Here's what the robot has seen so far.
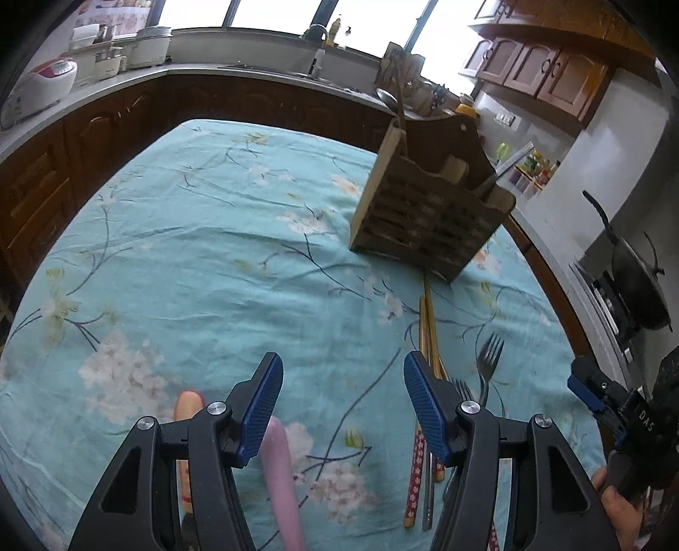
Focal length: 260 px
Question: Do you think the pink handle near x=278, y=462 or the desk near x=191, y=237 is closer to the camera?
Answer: The pink handle.

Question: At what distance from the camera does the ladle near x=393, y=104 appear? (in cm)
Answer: 22.1 cm.

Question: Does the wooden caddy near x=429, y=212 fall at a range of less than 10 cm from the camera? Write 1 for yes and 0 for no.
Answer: 0

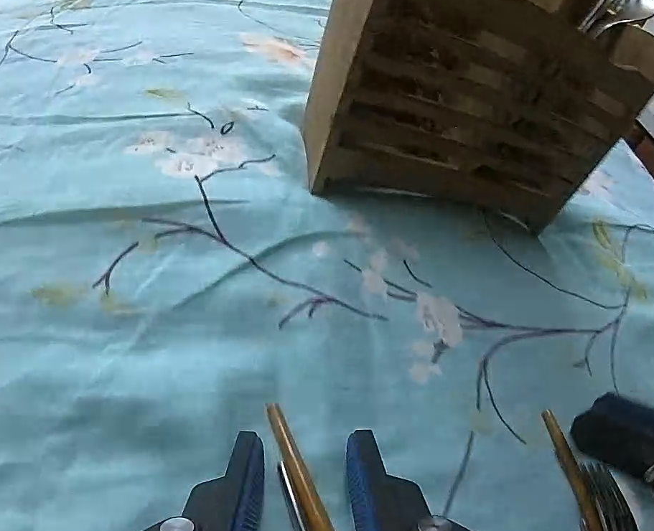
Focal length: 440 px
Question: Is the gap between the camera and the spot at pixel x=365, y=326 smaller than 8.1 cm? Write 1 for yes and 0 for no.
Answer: 0

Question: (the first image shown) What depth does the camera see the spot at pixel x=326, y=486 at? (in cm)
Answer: 13.5 cm.

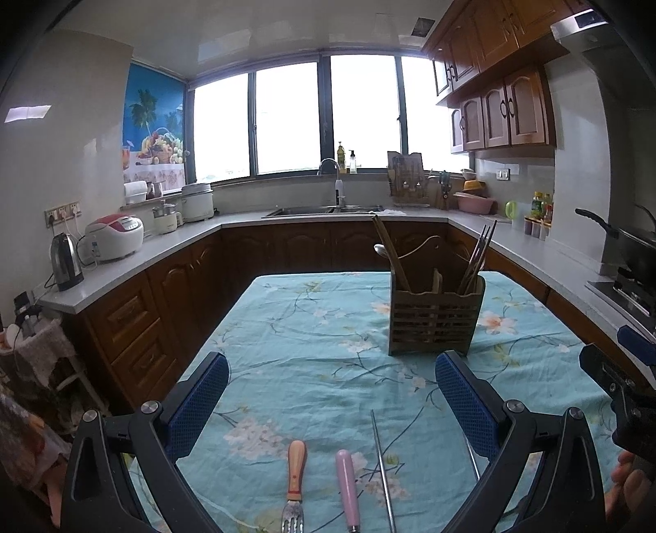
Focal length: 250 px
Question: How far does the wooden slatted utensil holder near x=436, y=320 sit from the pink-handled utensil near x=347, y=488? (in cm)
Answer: 26.5 cm.

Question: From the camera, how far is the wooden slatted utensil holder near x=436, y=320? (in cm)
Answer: 36.0 cm.

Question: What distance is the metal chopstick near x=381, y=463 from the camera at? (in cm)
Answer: 22.1 cm.

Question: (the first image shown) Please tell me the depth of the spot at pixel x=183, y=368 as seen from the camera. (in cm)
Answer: 15.4 cm.

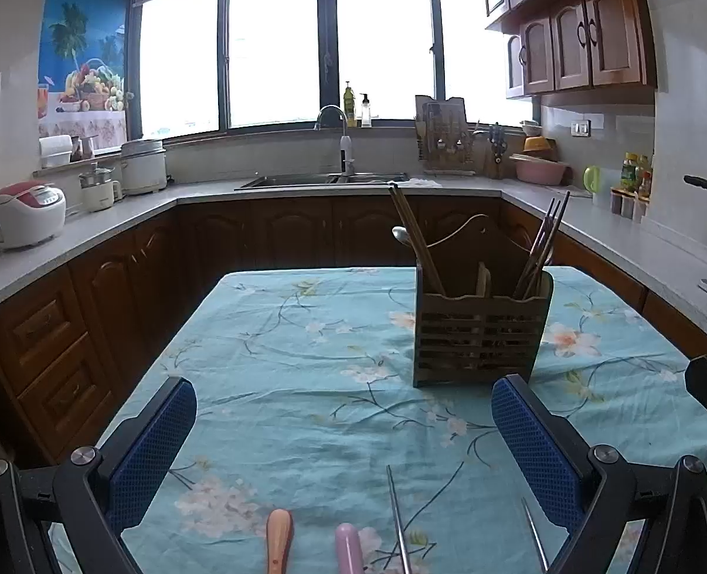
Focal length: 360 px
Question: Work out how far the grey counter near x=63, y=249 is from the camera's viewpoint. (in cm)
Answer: 88.4 cm.

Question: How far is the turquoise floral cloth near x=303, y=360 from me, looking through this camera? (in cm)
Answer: 46.3 cm.

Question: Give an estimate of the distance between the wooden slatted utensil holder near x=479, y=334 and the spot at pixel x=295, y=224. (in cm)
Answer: 131.5 cm.

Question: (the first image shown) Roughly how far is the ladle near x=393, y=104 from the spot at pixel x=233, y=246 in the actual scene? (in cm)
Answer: 21.9 cm.

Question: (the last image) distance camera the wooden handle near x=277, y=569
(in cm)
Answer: 19.9 cm.

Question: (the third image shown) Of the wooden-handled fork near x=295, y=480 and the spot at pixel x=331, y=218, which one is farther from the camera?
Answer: The spot at pixel x=331, y=218.

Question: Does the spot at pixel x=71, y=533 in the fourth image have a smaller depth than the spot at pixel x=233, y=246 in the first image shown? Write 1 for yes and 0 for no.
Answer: 1

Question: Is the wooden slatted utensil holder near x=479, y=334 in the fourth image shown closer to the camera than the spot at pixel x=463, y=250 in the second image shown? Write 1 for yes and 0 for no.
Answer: 0

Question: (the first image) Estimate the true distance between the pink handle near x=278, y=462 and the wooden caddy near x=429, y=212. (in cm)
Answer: 25.6 cm.

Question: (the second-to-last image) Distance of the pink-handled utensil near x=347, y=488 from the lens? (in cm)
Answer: 19.5 cm.

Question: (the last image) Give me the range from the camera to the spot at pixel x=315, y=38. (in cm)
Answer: 195.8 cm.

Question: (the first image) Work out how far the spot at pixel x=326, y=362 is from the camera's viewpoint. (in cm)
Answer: 19.3 cm.

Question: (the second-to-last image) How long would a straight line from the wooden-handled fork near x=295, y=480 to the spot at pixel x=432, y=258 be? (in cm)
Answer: 36.1 cm.

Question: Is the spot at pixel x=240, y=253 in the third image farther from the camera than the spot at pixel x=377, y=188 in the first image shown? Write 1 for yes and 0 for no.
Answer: 1

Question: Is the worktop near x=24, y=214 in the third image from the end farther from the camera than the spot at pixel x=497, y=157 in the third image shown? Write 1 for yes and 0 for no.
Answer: 0

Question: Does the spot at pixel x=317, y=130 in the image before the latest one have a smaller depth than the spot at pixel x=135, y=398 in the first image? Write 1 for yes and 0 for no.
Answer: 0

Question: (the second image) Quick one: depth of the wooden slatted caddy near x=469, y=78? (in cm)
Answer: 16.6 cm.

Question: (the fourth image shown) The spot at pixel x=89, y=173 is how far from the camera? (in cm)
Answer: 135.3 cm.

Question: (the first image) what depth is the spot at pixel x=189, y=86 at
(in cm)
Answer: 91.8 cm.

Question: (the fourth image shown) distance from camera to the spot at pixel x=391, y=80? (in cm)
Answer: 208.6 cm.

